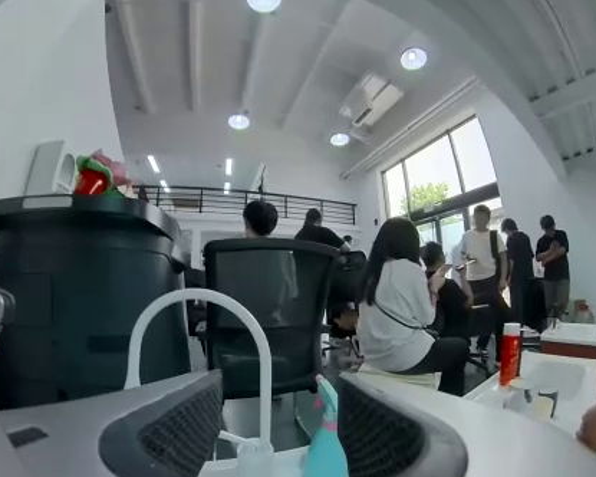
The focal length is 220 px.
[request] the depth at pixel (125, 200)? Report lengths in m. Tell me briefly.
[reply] It's about 0.38 m away.
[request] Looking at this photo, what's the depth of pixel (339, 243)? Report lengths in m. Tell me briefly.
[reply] It's roughly 2.13 m from the lens.
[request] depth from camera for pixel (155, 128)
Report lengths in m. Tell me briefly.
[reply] 5.45 m.
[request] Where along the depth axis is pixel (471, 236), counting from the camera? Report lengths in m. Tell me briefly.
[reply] 2.21 m.
